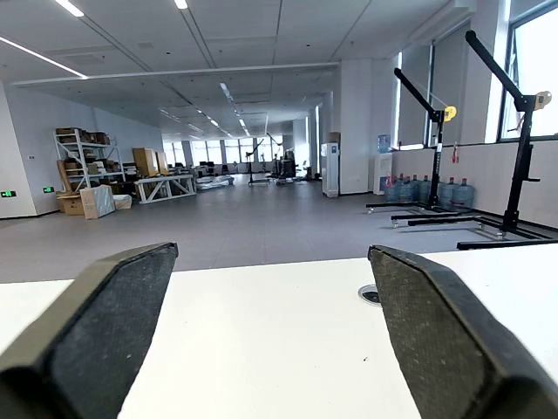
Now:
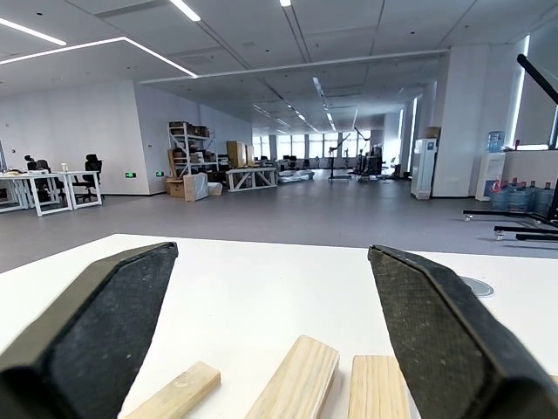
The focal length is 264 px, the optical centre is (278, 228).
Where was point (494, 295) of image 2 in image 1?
hidden
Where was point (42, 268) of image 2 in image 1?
out of view
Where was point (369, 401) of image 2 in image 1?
out of view
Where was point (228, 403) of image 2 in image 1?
out of view
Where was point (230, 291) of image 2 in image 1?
hidden
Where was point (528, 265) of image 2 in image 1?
hidden
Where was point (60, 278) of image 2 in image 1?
out of view
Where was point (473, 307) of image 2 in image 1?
on the gripper
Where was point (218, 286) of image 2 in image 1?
hidden
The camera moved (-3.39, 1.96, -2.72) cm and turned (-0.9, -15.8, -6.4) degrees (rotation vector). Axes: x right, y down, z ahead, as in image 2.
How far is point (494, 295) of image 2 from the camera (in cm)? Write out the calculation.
In image 1: hidden, so can't triangulate
Depth ≈ 32.2 cm
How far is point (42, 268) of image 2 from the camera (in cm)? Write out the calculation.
In image 1: out of view, so can't triangulate
Depth ≈ 44.7 cm
